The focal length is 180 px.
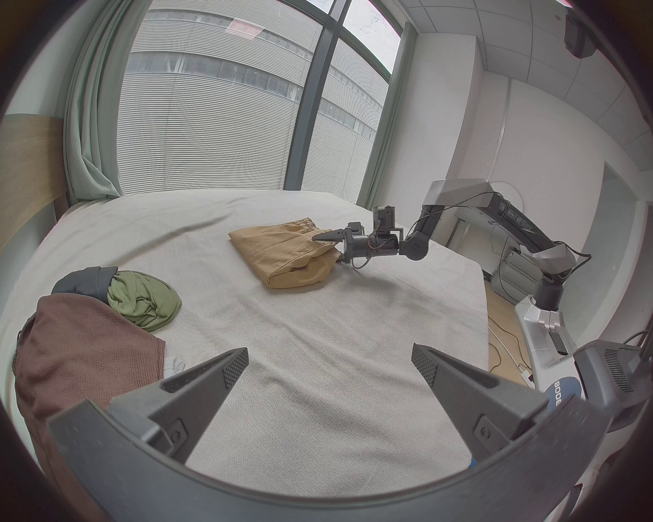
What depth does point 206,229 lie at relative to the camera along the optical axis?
468mm

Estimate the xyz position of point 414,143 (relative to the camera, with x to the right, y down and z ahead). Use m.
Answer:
(0.978, -1.313, 1.610)

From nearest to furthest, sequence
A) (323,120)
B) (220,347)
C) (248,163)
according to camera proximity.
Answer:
(220,347) < (248,163) < (323,120)

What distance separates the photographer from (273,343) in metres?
0.24

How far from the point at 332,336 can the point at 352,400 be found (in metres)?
0.11

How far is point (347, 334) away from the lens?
29.0cm

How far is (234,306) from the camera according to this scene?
10.90 inches

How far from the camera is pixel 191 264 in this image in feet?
1.08

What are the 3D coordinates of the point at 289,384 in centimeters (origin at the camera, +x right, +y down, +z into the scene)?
(-4.8, 15.7, 19.4)

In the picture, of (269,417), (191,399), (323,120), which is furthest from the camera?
(323,120)

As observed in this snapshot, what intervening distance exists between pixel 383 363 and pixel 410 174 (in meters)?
2.07

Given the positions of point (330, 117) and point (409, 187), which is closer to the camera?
point (330, 117)

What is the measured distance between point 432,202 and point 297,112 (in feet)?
4.80

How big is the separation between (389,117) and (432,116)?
48.6cm

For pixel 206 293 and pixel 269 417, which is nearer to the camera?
pixel 269 417

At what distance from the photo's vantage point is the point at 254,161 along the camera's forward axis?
3.804 ft

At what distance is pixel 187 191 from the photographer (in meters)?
0.80

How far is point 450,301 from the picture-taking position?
0.45m

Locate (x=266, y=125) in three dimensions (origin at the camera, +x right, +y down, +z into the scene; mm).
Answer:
(-449, -1007, 1069)

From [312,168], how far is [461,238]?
6.979ft

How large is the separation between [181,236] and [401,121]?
2.32 metres

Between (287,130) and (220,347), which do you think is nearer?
(220,347)

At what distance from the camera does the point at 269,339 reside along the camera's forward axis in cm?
24.5
